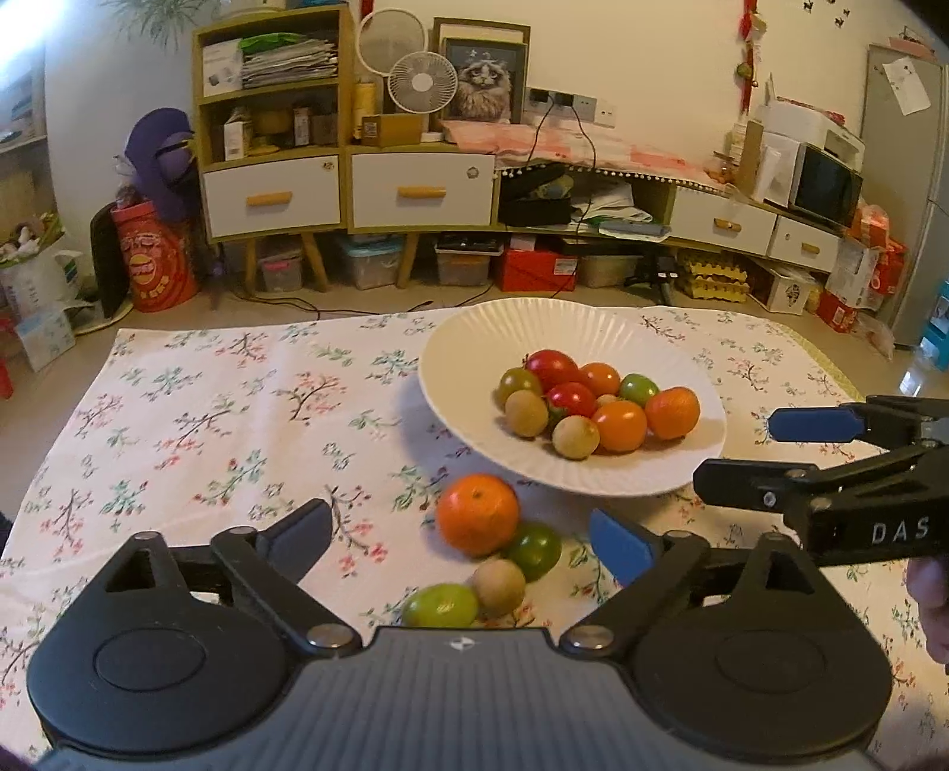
The z-distance from the camera to the tan fruit is 193 mm.
From the lens, the white ribbed plate is about 301 mm away.
The dark green tomato is roughly 25 mm across.
Comparing how far the flowered tablecloth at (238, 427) and the dark green tomato are from the camera, the farther is the flowered tablecloth.
